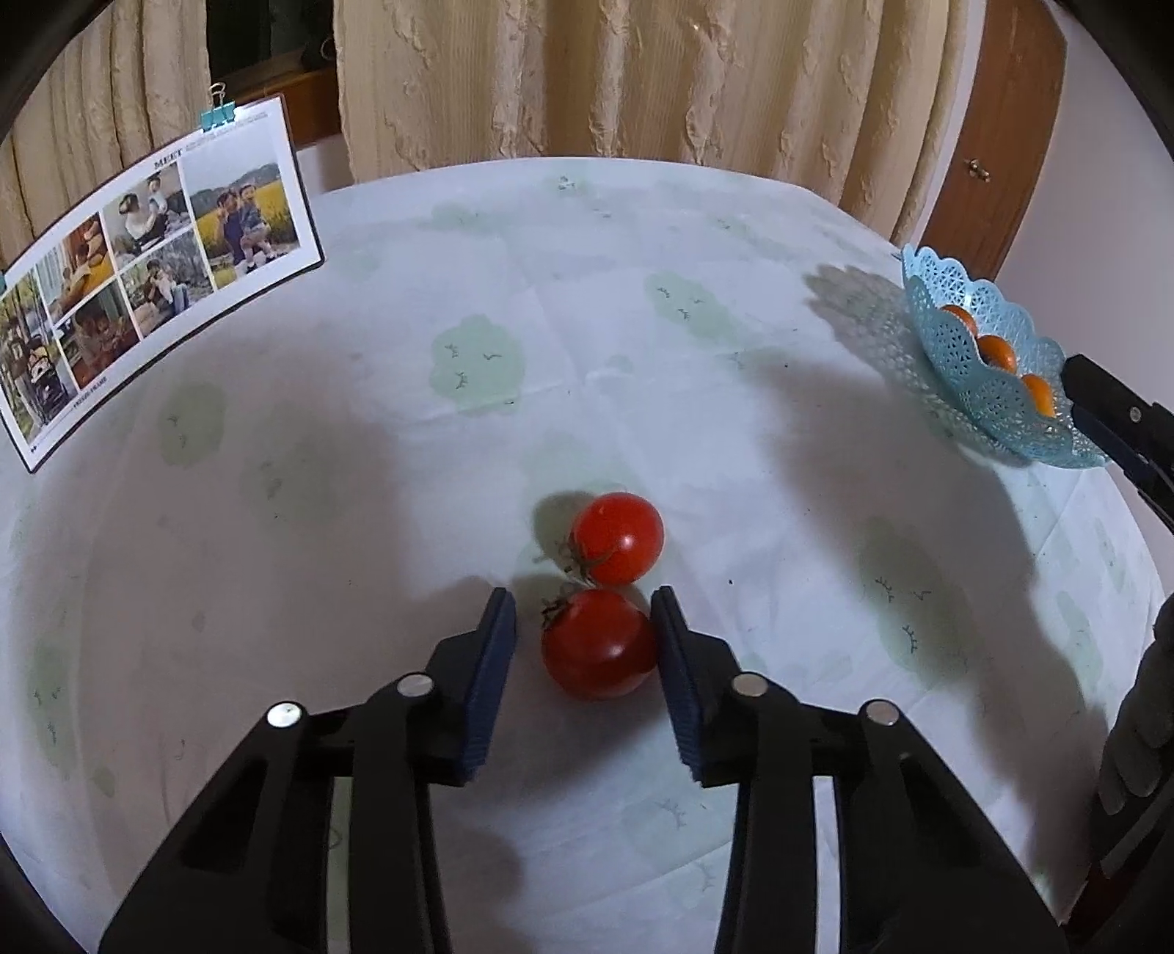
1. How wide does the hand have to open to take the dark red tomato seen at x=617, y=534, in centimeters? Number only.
2.6
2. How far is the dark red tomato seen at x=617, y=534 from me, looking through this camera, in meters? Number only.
0.121
